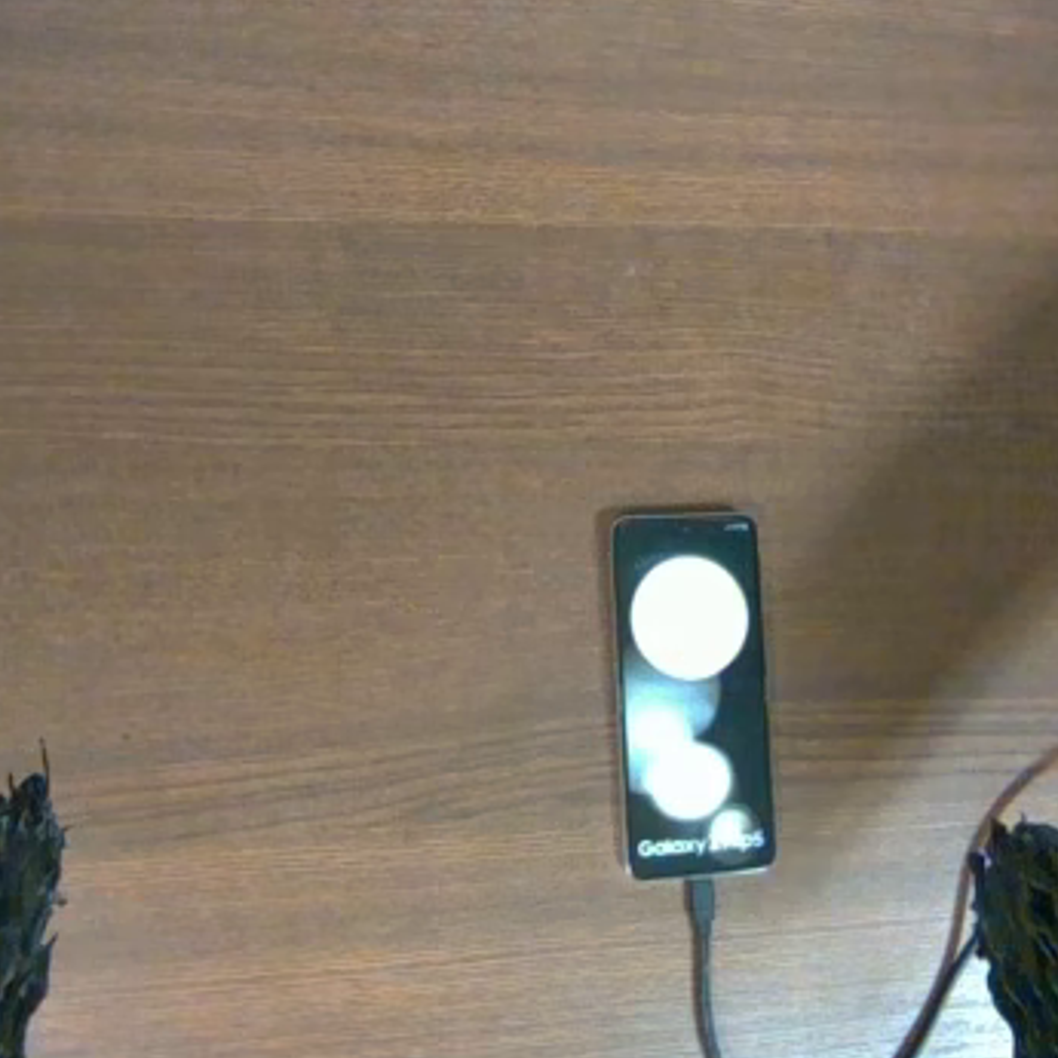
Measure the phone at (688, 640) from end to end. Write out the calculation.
Actual size ≈ 16.4 cm
Opposite edges: (682, 514), (701, 872)
Size in the image = √((701 − 682)² + (872 − 514)²) = 359 px
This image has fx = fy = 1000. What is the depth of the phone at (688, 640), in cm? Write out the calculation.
Distance from the camera = focal length × actual size ÷ size in the image = 1000 × 16.4 ÷ 359 = 45.7 cm
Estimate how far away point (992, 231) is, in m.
0.518
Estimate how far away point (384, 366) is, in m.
0.458
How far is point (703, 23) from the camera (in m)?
0.502
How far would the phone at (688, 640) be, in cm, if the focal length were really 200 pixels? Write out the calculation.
Distance from the camera = focal length × actual size ÷ size in the image = 200 × 16.4 ÷ 359 = 9.1 cm
